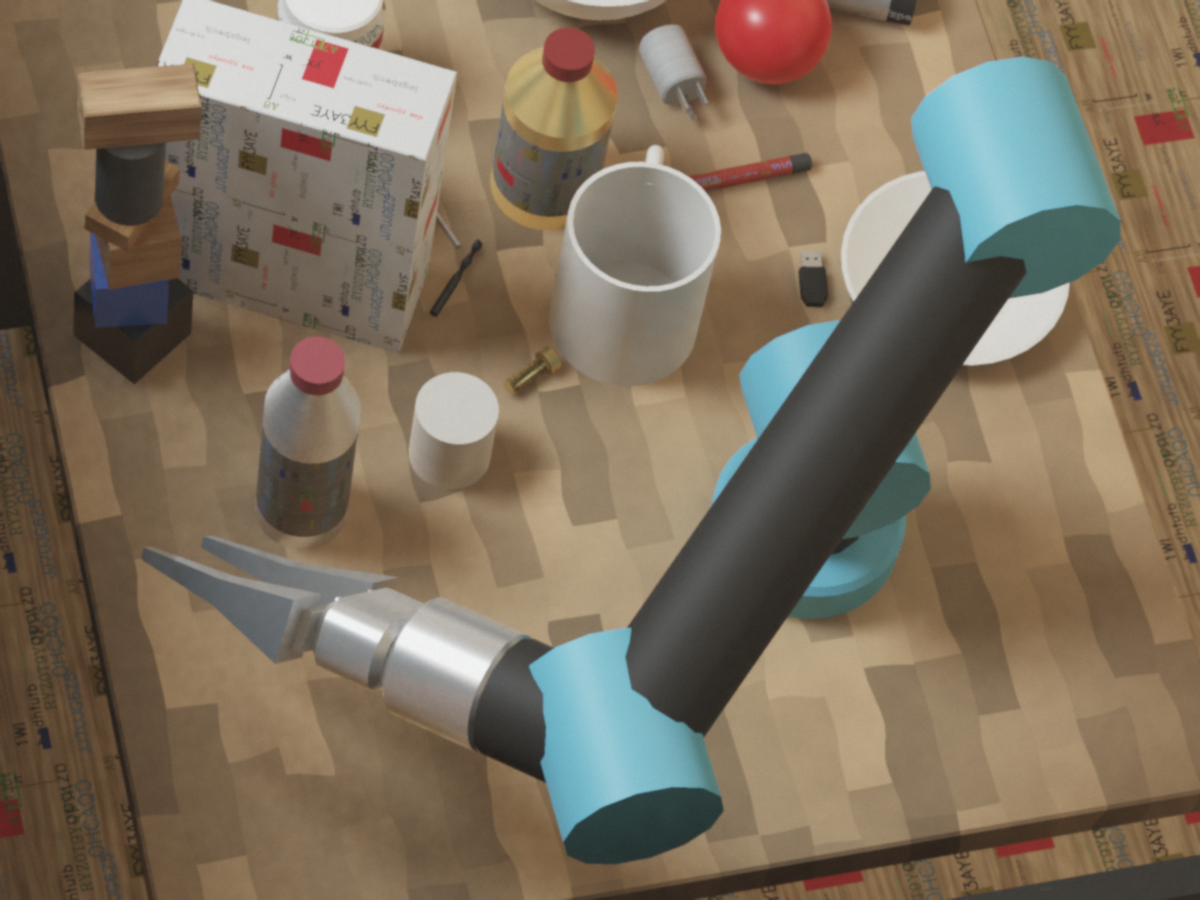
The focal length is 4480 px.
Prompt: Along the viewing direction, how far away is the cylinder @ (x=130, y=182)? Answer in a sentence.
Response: The picture puts the cylinder @ (x=130, y=182) at a depth of 2.47 metres.

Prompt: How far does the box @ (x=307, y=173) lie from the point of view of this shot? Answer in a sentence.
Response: In camera coordinates, the box @ (x=307, y=173) has a depth of 2.52 metres.

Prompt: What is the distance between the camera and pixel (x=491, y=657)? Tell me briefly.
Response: The distance between the lens and pixel (x=491, y=657) is 2.33 metres.

